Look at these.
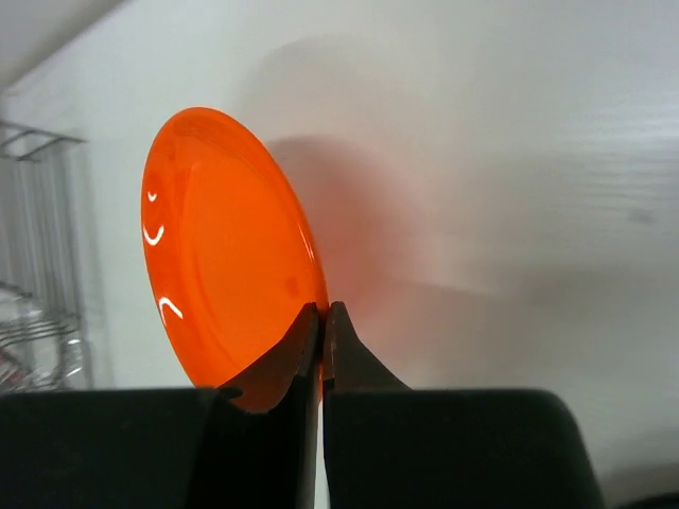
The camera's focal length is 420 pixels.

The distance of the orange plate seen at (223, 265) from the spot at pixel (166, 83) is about 212 mm.
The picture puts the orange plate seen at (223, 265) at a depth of 210 mm.
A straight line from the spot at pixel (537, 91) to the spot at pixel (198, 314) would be 194 mm long.
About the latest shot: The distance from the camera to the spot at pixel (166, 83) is 339 mm.
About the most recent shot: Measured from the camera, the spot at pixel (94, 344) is 517 mm away.
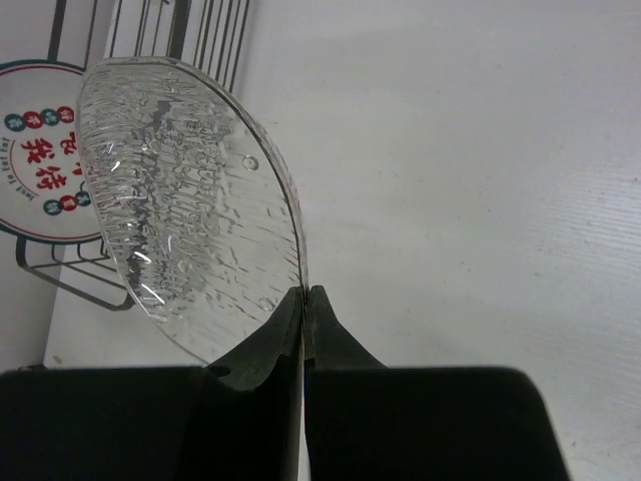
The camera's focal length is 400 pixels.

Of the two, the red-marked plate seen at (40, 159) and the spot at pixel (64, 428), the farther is the red-marked plate seen at (40, 159).
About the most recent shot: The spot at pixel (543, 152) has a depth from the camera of 273 mm.
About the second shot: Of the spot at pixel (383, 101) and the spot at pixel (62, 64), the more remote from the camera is the spot at pixel (62, 64).
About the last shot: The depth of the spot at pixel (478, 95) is 300 mm.
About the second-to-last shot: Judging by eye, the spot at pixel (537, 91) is 159 mm from the camera.
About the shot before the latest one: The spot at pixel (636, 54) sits 138 mm from the camera.
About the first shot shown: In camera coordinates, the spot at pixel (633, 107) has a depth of 140 mm.
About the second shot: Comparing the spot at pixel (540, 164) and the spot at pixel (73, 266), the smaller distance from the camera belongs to the spot at pixel (540, 164).
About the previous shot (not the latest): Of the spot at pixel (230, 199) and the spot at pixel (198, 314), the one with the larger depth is the spot at pixel (198, 314).
